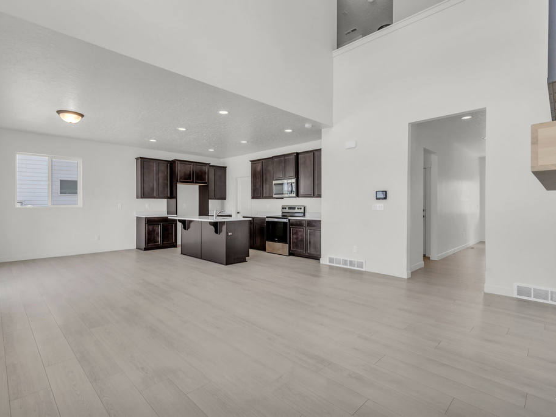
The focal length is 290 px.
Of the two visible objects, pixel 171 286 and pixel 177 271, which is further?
pixel 177 271

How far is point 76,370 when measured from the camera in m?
1.99

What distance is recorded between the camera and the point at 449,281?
4.36m

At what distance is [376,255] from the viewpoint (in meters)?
4.87

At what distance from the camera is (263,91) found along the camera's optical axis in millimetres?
4234

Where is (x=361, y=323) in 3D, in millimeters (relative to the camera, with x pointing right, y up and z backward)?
(817, -1124, -2812)

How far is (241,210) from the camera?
354 inches

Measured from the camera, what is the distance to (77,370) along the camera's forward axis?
1981 millimetres

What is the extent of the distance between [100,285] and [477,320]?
15.5ft

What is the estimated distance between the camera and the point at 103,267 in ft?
17.0

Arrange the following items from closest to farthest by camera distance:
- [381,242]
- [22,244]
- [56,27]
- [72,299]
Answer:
[56,27] < [72,299] < [381,242] < [22,244]

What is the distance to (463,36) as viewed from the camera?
3991 millimetres

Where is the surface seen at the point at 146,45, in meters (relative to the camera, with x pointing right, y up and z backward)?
(-1.43, 1.77, -3.05)

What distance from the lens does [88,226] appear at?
6.73 m

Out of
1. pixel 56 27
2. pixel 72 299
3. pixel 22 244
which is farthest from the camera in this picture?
pixel 22 244

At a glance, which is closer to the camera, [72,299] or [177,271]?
[72,299]

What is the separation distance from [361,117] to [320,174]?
170 centimetres

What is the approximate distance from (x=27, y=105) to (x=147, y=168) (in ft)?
10.8

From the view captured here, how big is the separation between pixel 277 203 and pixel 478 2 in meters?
5.51

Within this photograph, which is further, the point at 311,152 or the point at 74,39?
the point at 311,152

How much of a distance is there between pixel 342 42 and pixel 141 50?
5.62 metres

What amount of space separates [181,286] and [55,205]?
4.44m

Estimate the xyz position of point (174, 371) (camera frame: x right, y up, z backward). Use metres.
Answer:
(-0.73, -1.14, -1.98)
